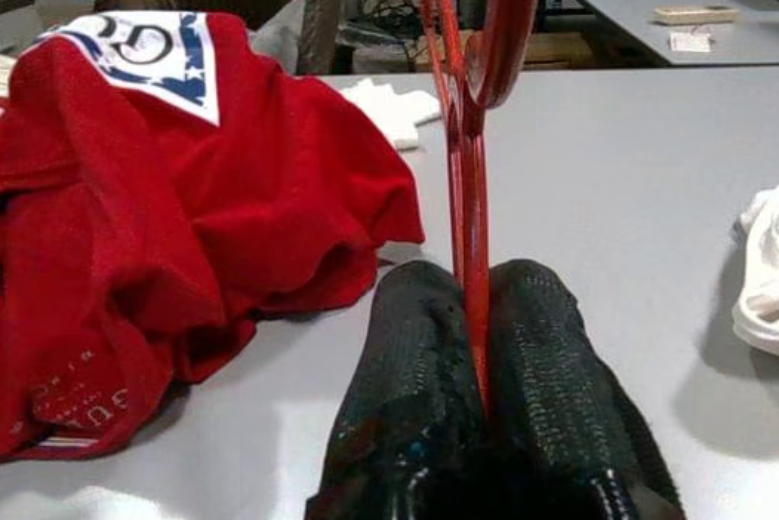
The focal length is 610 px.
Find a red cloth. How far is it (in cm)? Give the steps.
Pixel: (165, 190)
Edge pixels: (21, 58), (215, 370)
Apparent span = sqrt((215 - 21)^2 + (370 - 58)^2) = 367 px
Physical span: about 18.1 cm
Distance from the camera = focal length * physical span / apparent span = 610 * 18.1 / 367 = 30.1 cm
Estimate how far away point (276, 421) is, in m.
0.272
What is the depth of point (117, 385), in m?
0.250
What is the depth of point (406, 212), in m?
0.350
